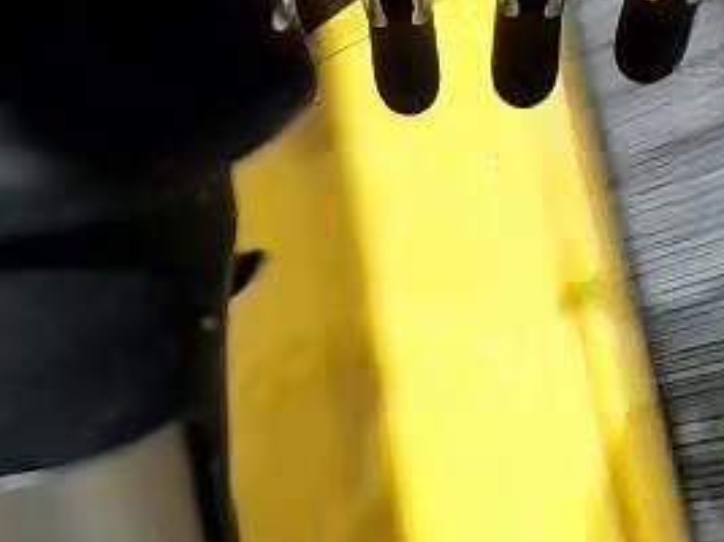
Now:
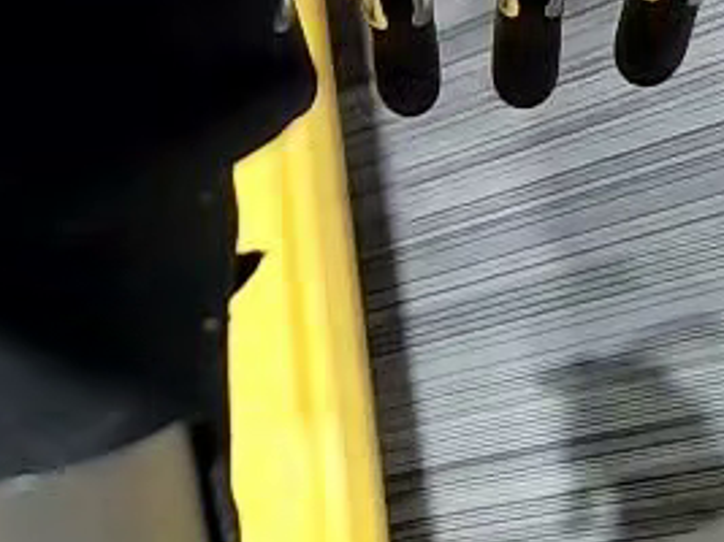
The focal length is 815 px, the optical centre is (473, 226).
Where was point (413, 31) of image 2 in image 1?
on the gripper
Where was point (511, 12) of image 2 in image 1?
on the gripper
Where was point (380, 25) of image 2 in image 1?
on the gripper
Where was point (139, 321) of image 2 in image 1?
on the gripper
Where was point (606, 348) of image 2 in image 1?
out of view
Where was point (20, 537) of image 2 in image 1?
on the gripper
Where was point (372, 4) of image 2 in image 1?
on the gripper
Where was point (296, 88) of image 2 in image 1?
on the gripper
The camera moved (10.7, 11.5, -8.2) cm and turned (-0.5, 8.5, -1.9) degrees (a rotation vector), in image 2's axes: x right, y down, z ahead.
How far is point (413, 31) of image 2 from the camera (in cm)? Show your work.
Same point in image 1: it moves with the camera, so can't triangulate
Depth by eye ≈ 16.0 cm
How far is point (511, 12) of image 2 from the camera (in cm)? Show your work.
Same point in image 1: it moves with the camera, so can't triangulate
Depth by eye ≈ 16.5 cm
